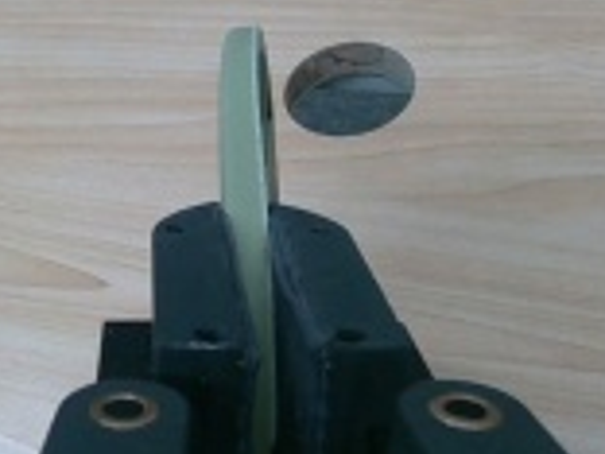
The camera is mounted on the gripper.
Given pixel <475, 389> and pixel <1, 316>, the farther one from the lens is pixel <1, 316>.
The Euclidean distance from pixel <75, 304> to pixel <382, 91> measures 15 centimeters.
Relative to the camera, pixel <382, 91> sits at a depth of 34 centimeters.
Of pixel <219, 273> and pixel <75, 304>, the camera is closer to pixel <219, 273>.
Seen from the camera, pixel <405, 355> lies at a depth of 8 centimeters.
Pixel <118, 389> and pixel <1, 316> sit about 24 centimeters from each other.
